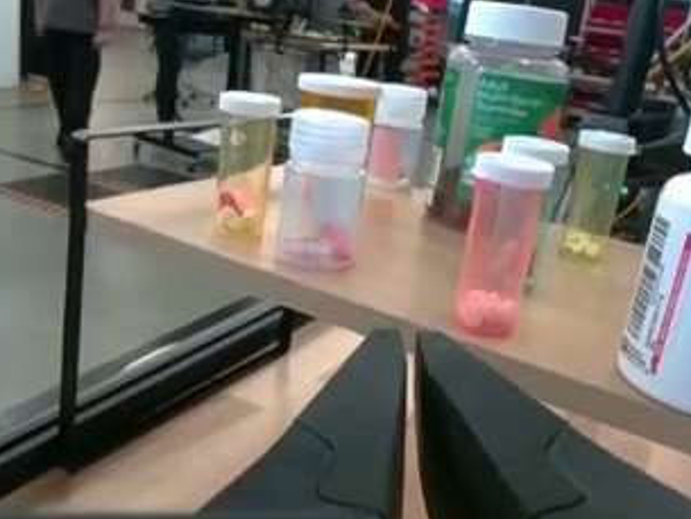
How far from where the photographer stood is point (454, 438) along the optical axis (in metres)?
0.080

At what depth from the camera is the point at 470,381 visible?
0.086 m

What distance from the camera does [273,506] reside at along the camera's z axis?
0.060m

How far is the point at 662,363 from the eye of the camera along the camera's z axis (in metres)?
0.279

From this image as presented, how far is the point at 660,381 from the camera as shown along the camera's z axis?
11.05 inches

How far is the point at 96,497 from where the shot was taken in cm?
32.9
